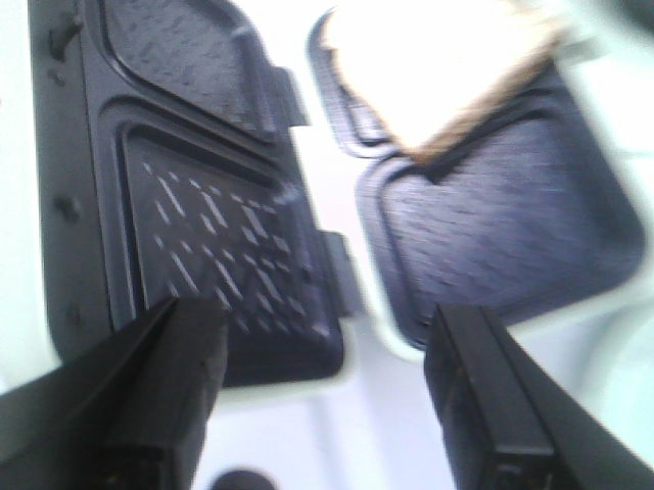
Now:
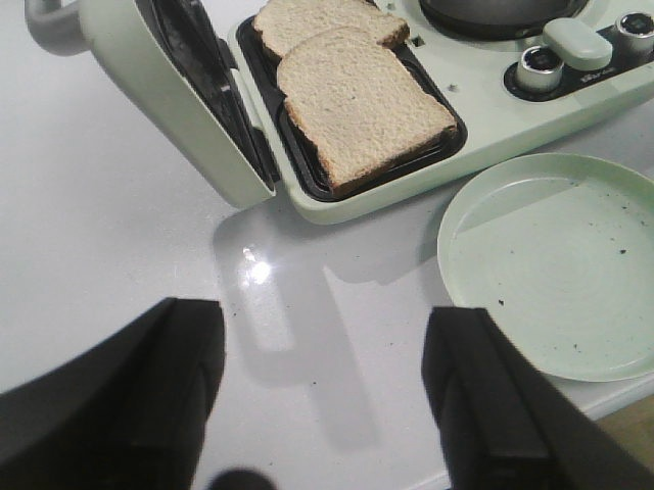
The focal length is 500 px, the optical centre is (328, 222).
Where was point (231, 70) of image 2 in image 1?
[297, 130]
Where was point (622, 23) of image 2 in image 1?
out of view
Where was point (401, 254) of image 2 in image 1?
hidden
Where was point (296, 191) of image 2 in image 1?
[391, 327]
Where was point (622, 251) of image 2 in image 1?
out of view
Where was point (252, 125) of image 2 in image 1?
[329, 231]
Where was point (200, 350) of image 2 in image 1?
on the gripper
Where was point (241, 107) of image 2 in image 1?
[311, 205]
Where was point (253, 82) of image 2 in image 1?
[329, 137]
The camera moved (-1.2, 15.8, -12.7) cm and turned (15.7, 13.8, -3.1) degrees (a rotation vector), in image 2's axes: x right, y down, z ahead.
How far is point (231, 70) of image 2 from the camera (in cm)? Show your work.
Match in image 1: (297, 130)
Lens distortion: small
Without the rotation = (297, 130) rotated by (-15.7, -13.8, 3.1) degrees = (174, 263)
Disparity in y = 263 - 70 = 193 px
Pixels from centre = 263 - 222 = 41 px
Depth = (focal length * move down - pixels from centre * move ahead) / disparity = (500 * 15.8 - 41 * (-12.7)) / 193 = (7900 - (-520.7)) / 193 = 8420.7 / 193 = 43.6 cm
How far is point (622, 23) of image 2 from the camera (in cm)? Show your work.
Match in image 1: out of view, so can't triangulate
Depth: about 39.5 cm
